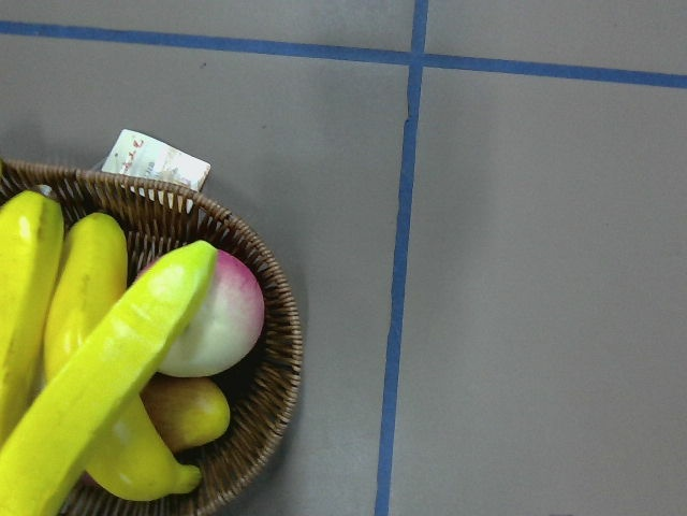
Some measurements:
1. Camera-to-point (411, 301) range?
Roughly 36.7cm from the viewpoint.
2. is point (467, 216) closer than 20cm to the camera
No.
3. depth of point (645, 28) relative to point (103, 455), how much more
Point (645, 28) sits 10.9cm further back.
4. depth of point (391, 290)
The camera is 36.7cm from point (391, 290).
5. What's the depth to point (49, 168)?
Approximately 32.5cm.
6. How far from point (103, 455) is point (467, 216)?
Roughly 27.9cm.
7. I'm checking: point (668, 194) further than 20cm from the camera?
Yes.
